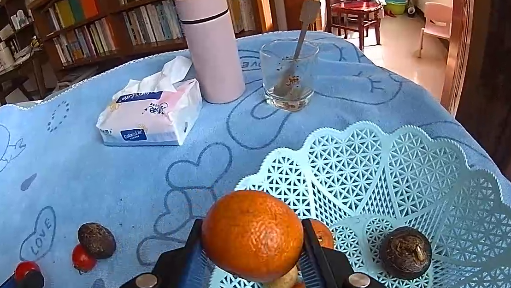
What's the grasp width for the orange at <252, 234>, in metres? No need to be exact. Around 0.04 m, I'd say.
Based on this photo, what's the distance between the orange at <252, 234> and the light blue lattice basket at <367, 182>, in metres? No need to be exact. Roughly 0.16 m.
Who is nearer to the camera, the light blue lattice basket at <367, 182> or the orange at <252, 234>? The orange is nearer.
